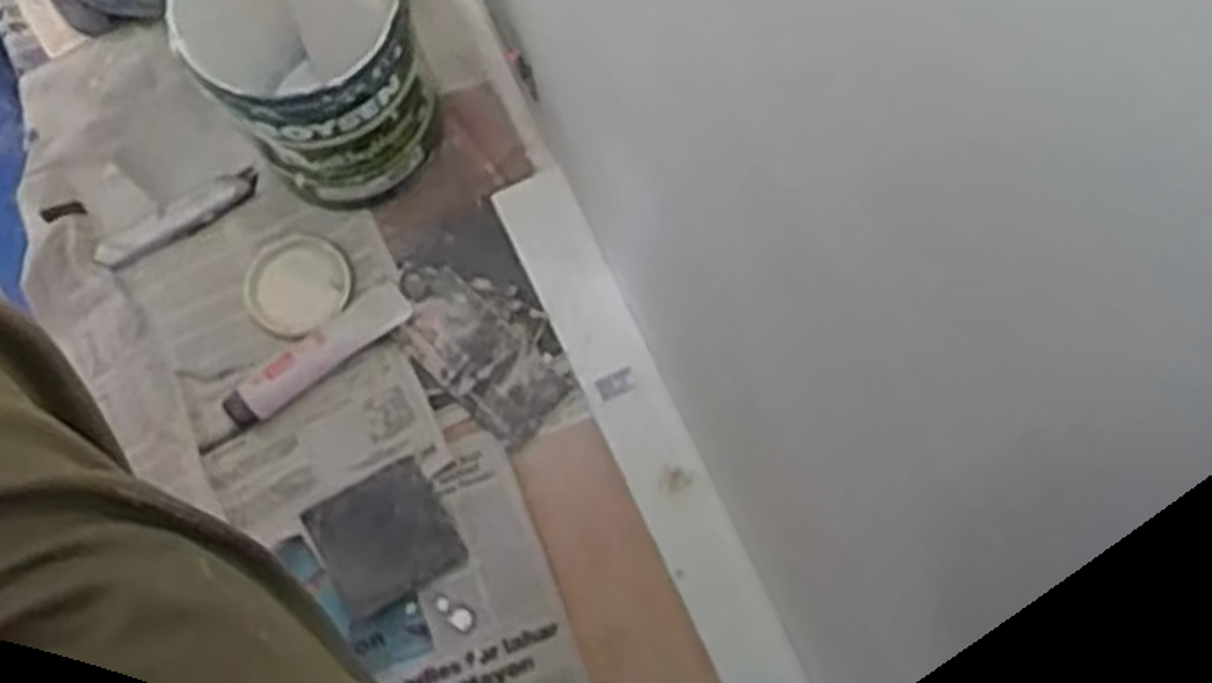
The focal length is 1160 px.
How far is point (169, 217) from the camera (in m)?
1.05
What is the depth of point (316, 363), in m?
0.99
